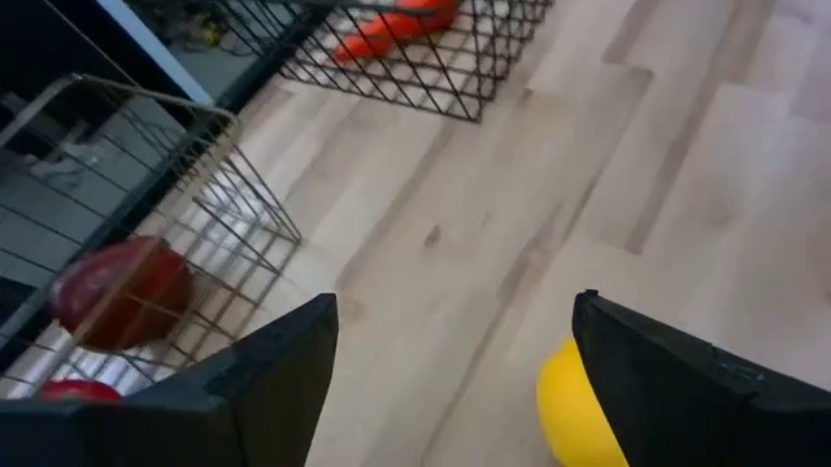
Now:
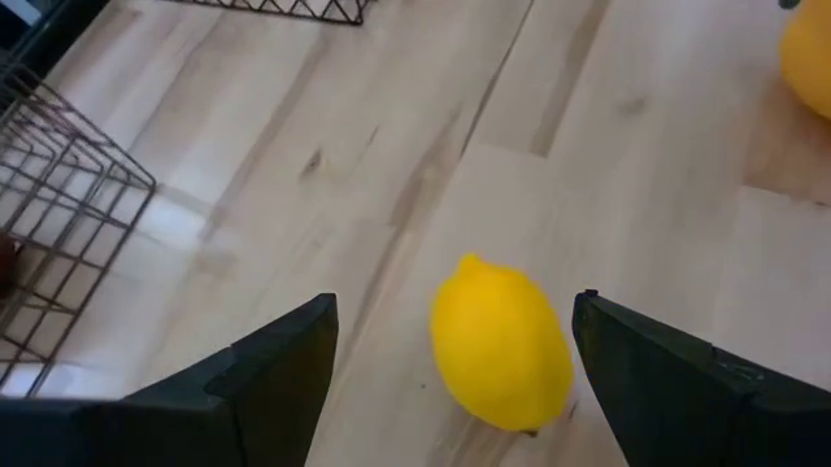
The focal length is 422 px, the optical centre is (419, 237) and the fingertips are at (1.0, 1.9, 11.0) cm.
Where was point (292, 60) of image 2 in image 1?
[419, 145]
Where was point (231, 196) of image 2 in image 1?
[362, 258]
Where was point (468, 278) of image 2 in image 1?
[572, 357]
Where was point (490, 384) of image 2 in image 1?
[591, 445]
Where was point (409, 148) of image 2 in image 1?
[517, 233]
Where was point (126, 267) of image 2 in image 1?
[274, 305]
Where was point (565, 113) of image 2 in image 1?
[657, 218]
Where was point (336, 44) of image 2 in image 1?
[457, 136]
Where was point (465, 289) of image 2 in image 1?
[569, 365]
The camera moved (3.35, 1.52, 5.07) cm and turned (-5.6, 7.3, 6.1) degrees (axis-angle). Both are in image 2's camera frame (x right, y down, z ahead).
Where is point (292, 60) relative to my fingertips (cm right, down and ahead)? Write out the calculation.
Match in image 1: (419, 145)
Lens distortion: small
Corrected for the turn = (419, 145) rotated by (5.6, -7.3, -6.1) degrees = (352, 103)
Shift in x = 352 - 292 = 60 px
Pixels from centre = 352 - 419 = -67 px
Depth = (focal length × move right - pixels from centre × move ahead) / shift = (422 × 3.35 - (-67) × 5.07) / 60 = (1413.7 - (-339.69)) / 60 = 1753.39 / 60 = 29.2 cm
Right of the camera ≈ -8.8 cm
Down from the camera ≈ -12.4 cm
From the fingertips = (right, down, depth) - fingertips = (-8.8, -12.4, 29.2) - (1.0, 1.9, 11.0) = (-9.8, -14.3, 18.2) cm
If I closed now, would that point be between the fingertips? no
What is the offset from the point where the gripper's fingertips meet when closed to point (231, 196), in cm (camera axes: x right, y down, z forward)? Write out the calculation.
Match in image 1: (362, 258)
Lens distortion: small
Corrected for the turn = (362, 258) rotated by (5.6, -7.3, -6.1) degrees = (307, 226)
Shift in x = 307 - 231 = 76 px
Pixels from centre = 307 - 419 = -112 px
Depth = (focal length × move right - pixels from centre × move ahead) / shift = (422 × 3.35 - (-112) × 5.07) / 76 = (1413.7 - (-567.84)) / 76 = 1981.54 / 76 = 26.1 cm
Right of the camera = (x - centre x) × depth / focal length = (231 - 419) × 26.1 / 422 = -11.6 cm
Down from the camera = (y - centre y) × depth / focal length = (196 - 237) × 26.1 / 422 = -2.5 cm
From the fingertips = (right, down, depth) - fingertips = (-11.6, -2.5, 26.1) - (1.0, 1.9, 11.0) = (-12.6, -4.4, 15.1) cm
If I closed now, would that point be between the fingertips? no
